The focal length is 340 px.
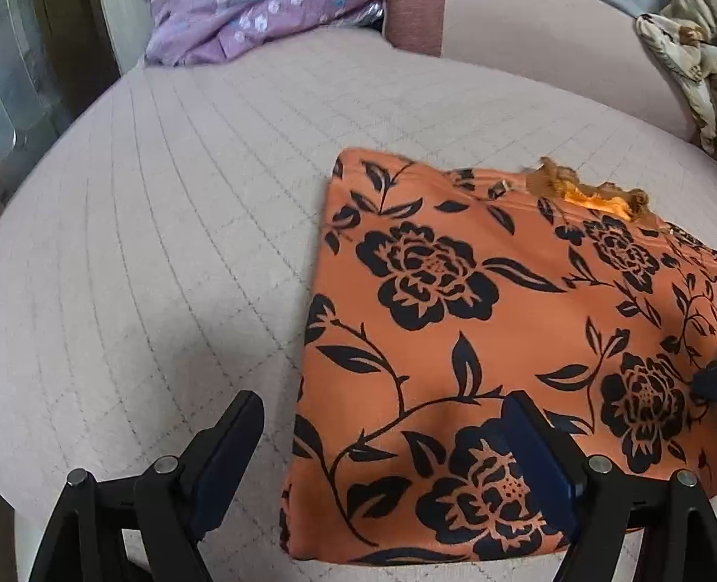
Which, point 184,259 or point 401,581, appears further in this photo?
point 184,259

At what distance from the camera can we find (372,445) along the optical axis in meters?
0.133

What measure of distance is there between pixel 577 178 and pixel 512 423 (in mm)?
279

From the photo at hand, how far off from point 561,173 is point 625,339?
0.173 m

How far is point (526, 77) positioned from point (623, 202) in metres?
0.383

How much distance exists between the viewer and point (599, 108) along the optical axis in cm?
43.7

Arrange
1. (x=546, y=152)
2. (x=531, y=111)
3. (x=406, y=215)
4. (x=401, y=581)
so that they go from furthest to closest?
(x=531, y=111) → (x=546, y=152) → (x=406, y=215) → (x=401, y=581)

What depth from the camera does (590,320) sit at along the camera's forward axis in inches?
6.49

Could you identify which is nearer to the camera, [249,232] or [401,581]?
[401,581]

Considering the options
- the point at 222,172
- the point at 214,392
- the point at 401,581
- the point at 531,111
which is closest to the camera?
the point at 401,581

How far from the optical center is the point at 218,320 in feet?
0.624

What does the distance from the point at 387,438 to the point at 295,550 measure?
6.2 centimetres

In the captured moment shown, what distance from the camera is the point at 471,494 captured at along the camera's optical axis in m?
0.121

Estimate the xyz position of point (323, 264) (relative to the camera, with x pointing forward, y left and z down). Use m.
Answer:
(0.182, 0.019, -0.014)

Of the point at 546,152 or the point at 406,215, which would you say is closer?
the point at 406,215

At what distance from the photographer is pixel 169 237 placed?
0.746ft

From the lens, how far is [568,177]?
0.263 m

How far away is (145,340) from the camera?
0.181 meters

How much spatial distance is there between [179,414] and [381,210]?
0.550ft

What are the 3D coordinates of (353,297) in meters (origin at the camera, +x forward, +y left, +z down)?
(0.172, 0.003, 0.003)

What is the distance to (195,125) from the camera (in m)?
0.321

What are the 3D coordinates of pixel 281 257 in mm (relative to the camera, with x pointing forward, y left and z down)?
(217, 50, -22)

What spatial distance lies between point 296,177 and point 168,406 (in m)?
0.192
